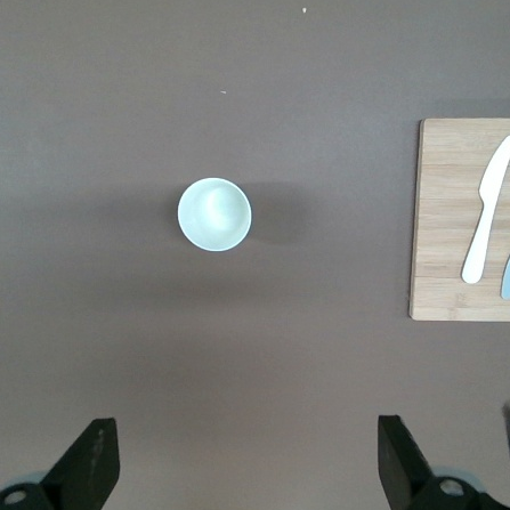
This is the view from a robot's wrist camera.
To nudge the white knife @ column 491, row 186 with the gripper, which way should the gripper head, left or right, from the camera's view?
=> right
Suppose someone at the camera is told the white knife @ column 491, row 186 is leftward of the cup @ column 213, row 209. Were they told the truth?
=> no
